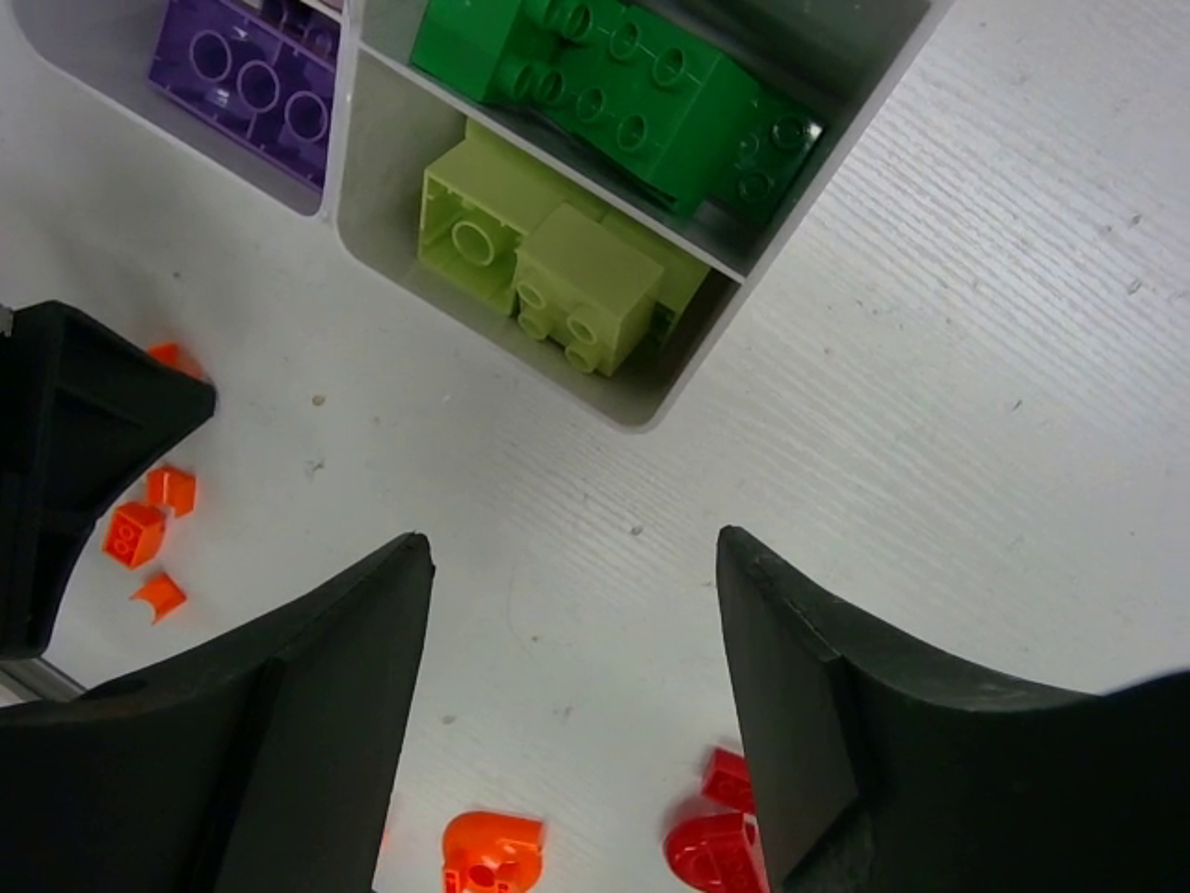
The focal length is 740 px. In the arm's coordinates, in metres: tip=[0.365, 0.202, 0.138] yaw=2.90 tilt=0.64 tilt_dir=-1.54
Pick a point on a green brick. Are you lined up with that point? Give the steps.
Green brick: at (588, 287)
Where the gripper would land if lowered vertically: (647, 427)
Offset right in the picture ≈ -0.005 m
Offset up in the picture ≈ 0.049 m
Picture right, in the arm's axes = (cos(yaw), sin(yaw)) = (cos(2.90), sin(2.90)) = (-0.971, 0.239)
Picture up, in the arm's axes = (-sin(yaw), cos(yaw)) = (-0.239, -0.971)
Move = offset right * picture right + offset up * picture up = -0.005 * (-0.971, 0.239) + 0.049 * (-0.239, -0.971) = (-0.007, -0.049) m
New position = tip + move = (0.365, 0.202) + (-0.007, -0.049) = (0.358, 0.153) m
Distance to move = sqrt((-0.007)^2 + (-0.049)^2) = 0.049 m
Lined up (within 0.02 m)? 0.049 >= 0.02, so no
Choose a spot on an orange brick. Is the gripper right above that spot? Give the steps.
Orange brick: at (134, 538)
Where the gripper would land if lowered vertically: (647, 427)
Offset right in the picture ≈ -0.213 m
Offset up in the picture ≈ -0.052 m
Picture right, in the arm's axes = (cos(yaw), sin(yaw)) = (cos(2.90), sin(2.90)) = (-0.971, 0.239)
Picture up, in the arm's axes = (-sin(yaw), cos(yaw)) = (-0.239, -0.971)
Move = offset right * picture right + offset up * picture up = -0.213 * (-0.971, 0.239) + (-0.052) * (-0.239, -0.971) = (0.219, 0.000) m
New position = tip + move = (0.365, 0.202) + (0.219, 0.000) = (0.584, 0.202) m
Distance to move = sqrt(0.219^2 + 0.000^2) = 0.219 m
Lined up (within 0.02 m)? 0.219 >= 0.02, so no
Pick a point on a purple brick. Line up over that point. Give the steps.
Purple brick: at (250, 73)
Where the gripper would land if lowered vertically: (647, 427)
Offset right in the picture ≈ -0.104 m
Offset up in the picture ≈ 0.107 m
Picture right, in the arm's axes = (cos(yaw), sin(yaw)) = (cos(2.90), sin(2.90)) = (-0.971, 0.239)
Picture up, in the arm's axes = (-sin(yaw), cos(yaw)) = (-0.239, -0.971)
Move = offset right * picture right + offset up * picture up = -0.104 * (-0.971, 0.239) + 0.107 * (-0.239, -0.971) = (0.075, -0.129) m
New position = tip + move = (0.365, 0.202) + (0.075, -0.129) = (0.440, 0.073) m
Distance to move = sqrt(0.075^2 + (-0.129)^2) = 0.149 m
Lined up before moving (within 0.02 m)? 0.149 >= 0.02, so no
